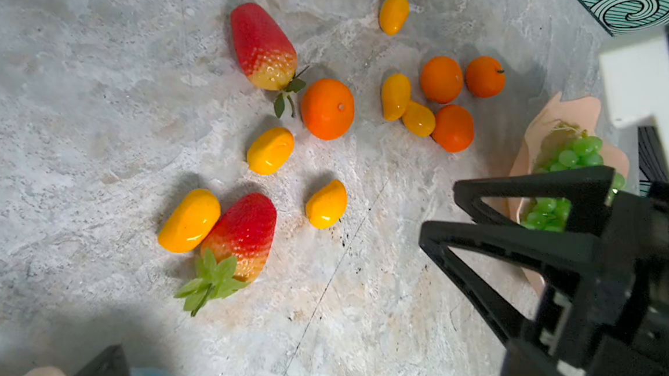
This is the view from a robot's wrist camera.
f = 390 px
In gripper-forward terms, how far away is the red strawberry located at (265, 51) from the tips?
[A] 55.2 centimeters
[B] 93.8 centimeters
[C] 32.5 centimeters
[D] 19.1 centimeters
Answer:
D
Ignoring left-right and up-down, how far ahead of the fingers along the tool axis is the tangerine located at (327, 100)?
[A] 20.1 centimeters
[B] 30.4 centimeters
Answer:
A
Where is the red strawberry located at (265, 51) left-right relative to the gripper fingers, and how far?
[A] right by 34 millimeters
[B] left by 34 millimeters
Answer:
B
